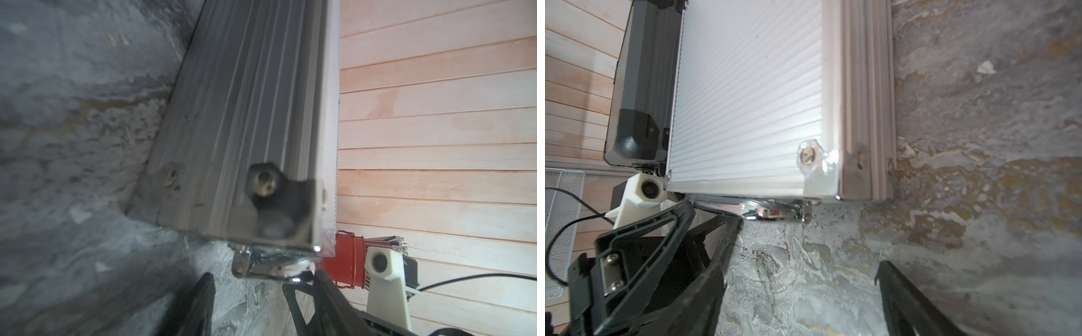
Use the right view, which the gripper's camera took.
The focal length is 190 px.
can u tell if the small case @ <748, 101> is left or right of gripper left
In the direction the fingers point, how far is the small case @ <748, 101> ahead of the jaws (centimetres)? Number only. 4.5
